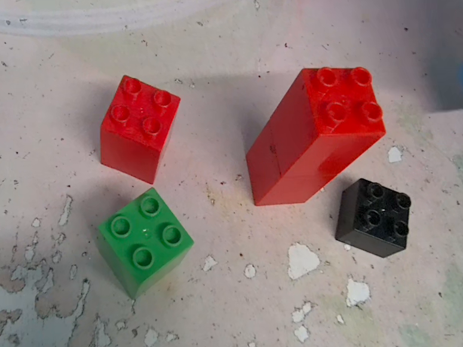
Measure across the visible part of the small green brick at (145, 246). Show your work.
True size ~ 3.3 cm
Opposite edges: (119, 211), (166, 274)
Apparent size = sqrt((166 - 119)**2 + (274 - 211)**2) = 79 px
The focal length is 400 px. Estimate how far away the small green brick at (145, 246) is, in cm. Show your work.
Distance = focal length * true size / apparent size = 400 * 3.3 / 79 = 16.7 cm
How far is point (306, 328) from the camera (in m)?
0.217
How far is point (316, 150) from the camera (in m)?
0.180
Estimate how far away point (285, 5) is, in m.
0.292
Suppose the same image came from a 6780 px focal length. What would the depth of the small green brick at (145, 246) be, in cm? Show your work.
Distance = focal length * true size / apparent size = 6780 * 3.3 / 79 = 283.2 cm
